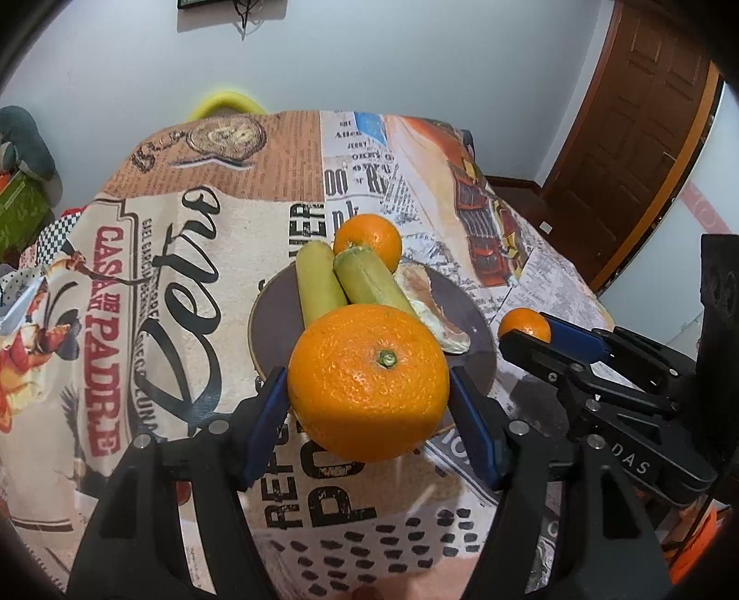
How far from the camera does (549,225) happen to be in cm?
160.0

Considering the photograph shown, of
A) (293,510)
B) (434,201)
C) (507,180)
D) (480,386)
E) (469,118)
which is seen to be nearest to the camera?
(293,510)

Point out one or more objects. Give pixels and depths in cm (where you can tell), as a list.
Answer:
- dark round plate (272, 318): 20.5 cm
- peeled citrus segment (434, 309): 24.4 cm
- newspaper-print cloth (194, 258): 22.9 cm
- brown door (646, 138)

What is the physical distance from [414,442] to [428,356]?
3.3 centimetres

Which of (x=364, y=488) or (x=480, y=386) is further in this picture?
(x=480, y=386)

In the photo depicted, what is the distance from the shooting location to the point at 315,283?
208 mm

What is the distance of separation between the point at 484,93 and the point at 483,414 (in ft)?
5.41

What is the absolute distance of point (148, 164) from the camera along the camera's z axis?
10.54 inches

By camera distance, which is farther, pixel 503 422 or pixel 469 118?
pixel 469 118

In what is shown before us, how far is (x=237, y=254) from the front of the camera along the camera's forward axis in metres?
0.26

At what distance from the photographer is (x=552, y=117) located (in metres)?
1.36

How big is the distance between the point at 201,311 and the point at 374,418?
7.66 inches

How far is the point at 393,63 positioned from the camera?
2.990 ft

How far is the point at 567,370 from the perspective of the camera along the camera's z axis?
0.10 meters

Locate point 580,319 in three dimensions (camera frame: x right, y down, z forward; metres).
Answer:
(0.260, 0.027, 0.282)

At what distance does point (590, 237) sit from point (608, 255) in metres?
0.18

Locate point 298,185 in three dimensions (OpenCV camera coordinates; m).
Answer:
(-0.094, -0.146, 0.343)

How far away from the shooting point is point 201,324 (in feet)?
0.67
